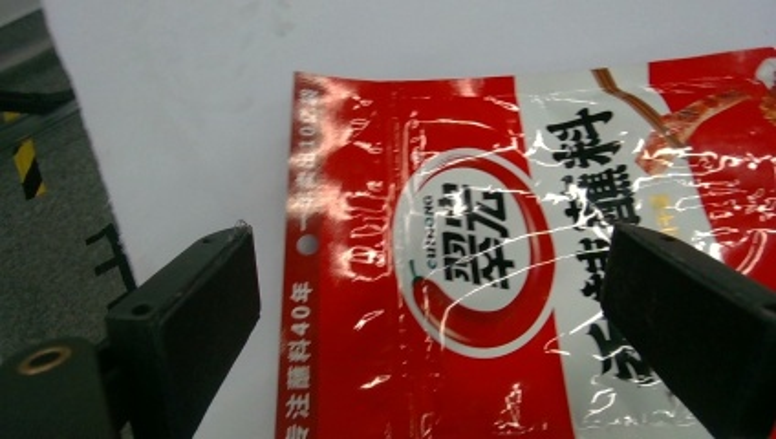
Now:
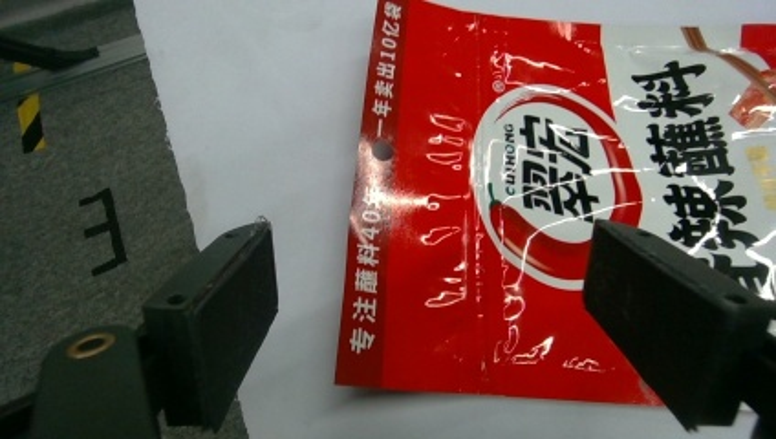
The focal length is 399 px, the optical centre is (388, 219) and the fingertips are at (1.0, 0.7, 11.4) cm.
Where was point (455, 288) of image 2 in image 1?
[382, 370]
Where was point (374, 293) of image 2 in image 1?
[306, 388]
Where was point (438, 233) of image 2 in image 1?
[364, 316]
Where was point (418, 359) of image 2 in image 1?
out of view
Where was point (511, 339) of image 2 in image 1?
[435, 413]
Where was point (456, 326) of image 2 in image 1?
[384, 406]
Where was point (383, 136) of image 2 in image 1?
[307, 228]
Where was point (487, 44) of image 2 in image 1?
[405, 114]
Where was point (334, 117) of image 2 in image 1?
[269, 201]
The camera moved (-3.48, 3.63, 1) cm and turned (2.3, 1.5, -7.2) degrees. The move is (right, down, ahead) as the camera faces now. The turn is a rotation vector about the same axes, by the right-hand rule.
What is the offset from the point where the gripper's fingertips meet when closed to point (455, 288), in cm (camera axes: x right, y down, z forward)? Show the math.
Same point in image 1: (382, 370)
Lens distortion: small
With the camera's turn undone = (382, 370) rotated by (-2.3, -1.5, 7.2) degrees = (351, 386)
Parallax in x = 351 − 455 = -104 px
Pixels from centre = 351 − 388 = -37 px
Depth = (focal length × move right − pixels from centre × move ahead) ÷ parallax = (399 × (-3.48) − (-37) × 1) ÷ (-104) = (-1388.52 − (-37)) ÷ (-104) = -1351.52 ÷ (-104) = 13.0 cm
Right of the camera = (x − centre x) × depth ÷ focal length = (455 − 388) × 13.0 ÷ 399 = 2.2 cm
Down from the camera = (y − centre y) × depth ÷ focal length = (288 − 219) × 13.0 ÷ 399 = 2.2 cm
From the fingertips = (right, down, depth) − fingertips = (2.2, 2.2, 13.0) − (1.0, 0.7, 11.4) = (1.2, 1.5, 1.6) cm
Would closing now pinch that exact spot? no
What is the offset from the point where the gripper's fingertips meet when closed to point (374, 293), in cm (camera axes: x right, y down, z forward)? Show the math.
Same point in image 1: (306, 388)
Lens distortion: small
With the camera's turn undone = (306, 388) rotated by (-2.3, -1.5, 7.2) degrees = (271, 396)
Parallax in x = 271 − 374 = -103 px
Pixels from centre = 271 − 388 = -117 px
Depth = (focal length × move right − pixels from centre × move ahead) ÷ parallax = (399 × (-3.48) − (-117) × 1) ÷ (-103) = (-1388.52 − (-117)) ÷ (-103) = -1271.52 ÷ (-103) = 12.3 cm
Right of the camera = (x − centre x) × depth ÷ focal length = (374 − 388) × 12.3 ÷ 399 = -0.4 cm
Down from the camera = (y − centre y) × depth ÷ focal length = (293 − 219) × 12.3 ÷ 399 = 2.3 cm
From the fingertips = (right, down, depth) − fingertips = (-0.4, 2.3, 12.3) − (1.0, 0.7, 11.4) = (-1.4, 1.6, 0.9) cm
Would closing now pinch that exact spot? maybe
